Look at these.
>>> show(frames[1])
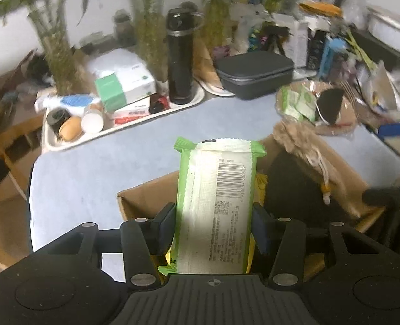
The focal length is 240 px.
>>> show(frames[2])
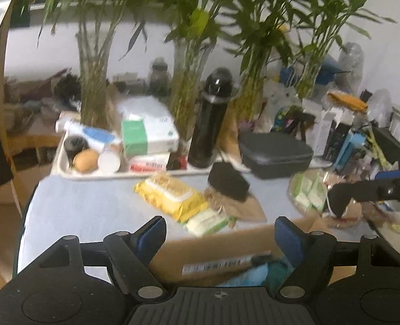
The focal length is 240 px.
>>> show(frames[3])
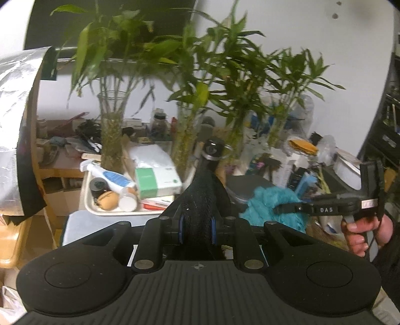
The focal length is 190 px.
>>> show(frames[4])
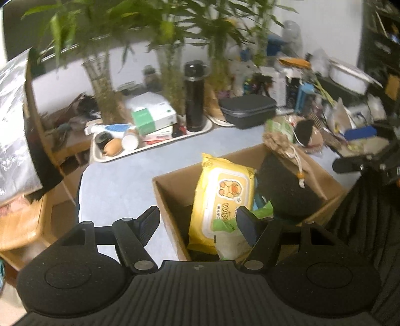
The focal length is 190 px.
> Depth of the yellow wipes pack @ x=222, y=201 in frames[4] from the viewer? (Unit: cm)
The z-distance from the camera to the yellow wipes pack @ x=222, y=201 in frames[4] is 24.3 cm.
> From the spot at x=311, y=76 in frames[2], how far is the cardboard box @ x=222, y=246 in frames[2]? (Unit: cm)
The cardboard box @ x=222, y=246 in frames[2] lies at a distance from the spot at x=311, y=76 in frames[2] of about 75.5 cm.
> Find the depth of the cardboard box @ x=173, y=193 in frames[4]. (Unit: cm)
Seen from the camera, the cardboard box @ x=173, y=193 in frames[4] lies at a depth of 29.5 cm.
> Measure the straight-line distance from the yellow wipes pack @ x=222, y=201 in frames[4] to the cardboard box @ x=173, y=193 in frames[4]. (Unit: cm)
The segment joining the yellow wipes pack @ x=222, y=201 in frames[4] and the cardboard box @ x=173, y=193 in frames[4] has a length of 9.0 cm.
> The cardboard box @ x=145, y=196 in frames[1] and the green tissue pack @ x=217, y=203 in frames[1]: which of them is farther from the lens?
Between the cardboard box @ x=145, y=196 in frames[1] and the green tissue pack @ x=217, y=203 in frames[1], the object deeper in the scene is the cardboard box.
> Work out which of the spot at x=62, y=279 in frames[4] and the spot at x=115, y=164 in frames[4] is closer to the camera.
Between the spot at x=62, y=279 in frames[4] and the spot at x=115, y=164 in frames[4], the lens is nearest to the spot at x=62, y=279 in frames[4].
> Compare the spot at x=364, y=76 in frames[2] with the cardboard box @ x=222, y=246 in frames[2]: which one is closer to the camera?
For the spot at x=364, y=76 in frames[2] versus the cardboard box @ x=222, y=246 in frames[2], closer to the camera is the cardboard box @ x=222, y=246 in frames[2].
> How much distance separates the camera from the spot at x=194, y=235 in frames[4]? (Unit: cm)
From the lens, the spot at x=194, y=235 in frames[4] is about 23.3 cm away.
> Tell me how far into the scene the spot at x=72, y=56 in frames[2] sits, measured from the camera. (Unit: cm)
The spot at x=72, y=56 in frames[2] appears at a camera distance of 94.1 cm.
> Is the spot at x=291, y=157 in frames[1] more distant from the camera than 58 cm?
No.
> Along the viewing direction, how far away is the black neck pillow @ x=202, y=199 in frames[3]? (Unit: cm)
From the lens, the black neck pillow @ x=202, y=199 in frames[3] is about 13.3 cm away.
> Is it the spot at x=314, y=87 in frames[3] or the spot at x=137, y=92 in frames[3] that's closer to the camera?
Between the spot at x=314, y=87 in frames[3] and the spot at x=137, y=92 in frames[3], the one more in the foreground is the spot at x=137, y=92 in frames[3].
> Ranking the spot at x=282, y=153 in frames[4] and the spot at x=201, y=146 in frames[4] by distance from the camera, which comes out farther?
As for the spot at x=282, y=153 in frames[4] and the spot at x=201, y=146 in frames[4], the farther away is the spot at x=201, y=146 in frames[4].
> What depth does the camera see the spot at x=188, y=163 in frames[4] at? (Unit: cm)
The range from the camera to the spot at x=188, y=163 in frames[4] is 52.9 cm.
